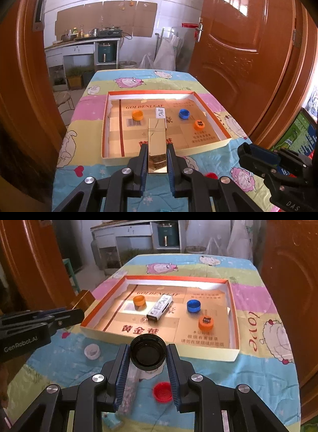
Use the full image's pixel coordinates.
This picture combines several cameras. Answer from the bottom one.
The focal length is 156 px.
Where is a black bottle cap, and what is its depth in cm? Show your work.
Position in the image: (148, 353)
Edges: (147, 333), (148, 371)
Size in pixels = √((148 - 147)² + (371 - 333)²) = 38 px
Actual size ≈ 3.1 cm
Depth = focal length × actual size / size in pixels = 156 × 3.1 / 38 = 12.7 cm
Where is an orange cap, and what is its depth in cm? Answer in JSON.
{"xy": [139, 303], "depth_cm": 36.5}
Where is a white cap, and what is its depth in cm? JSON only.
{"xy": [92, 351], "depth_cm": 26.7}
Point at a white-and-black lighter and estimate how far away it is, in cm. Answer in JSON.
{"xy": [160, 308], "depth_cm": 33.1}
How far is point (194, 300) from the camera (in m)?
0.330
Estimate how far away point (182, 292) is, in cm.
39.8
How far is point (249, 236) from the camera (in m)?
1.084
